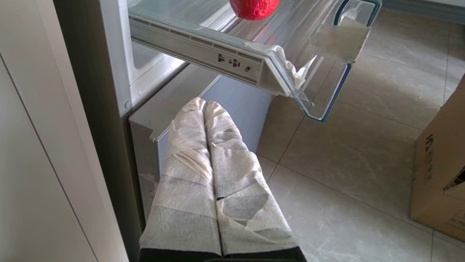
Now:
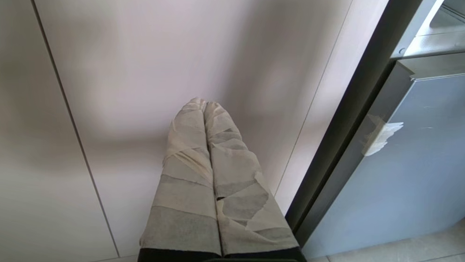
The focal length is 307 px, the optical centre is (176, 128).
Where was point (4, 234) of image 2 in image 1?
out of view
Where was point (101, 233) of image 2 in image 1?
out of view
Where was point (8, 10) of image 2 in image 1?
out of view
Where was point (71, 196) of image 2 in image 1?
out of view
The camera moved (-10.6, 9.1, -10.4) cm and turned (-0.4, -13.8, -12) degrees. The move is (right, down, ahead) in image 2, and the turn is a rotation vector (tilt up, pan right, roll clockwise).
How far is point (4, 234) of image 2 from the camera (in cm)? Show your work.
Same point in image 1: out of view, so can't triangulate
Estimated depth ≈ 70.6 cm
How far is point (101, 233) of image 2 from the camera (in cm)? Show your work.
Same point in image 1: out of view, so can't triangulate
Estimated depth ≈ 80.2 cm
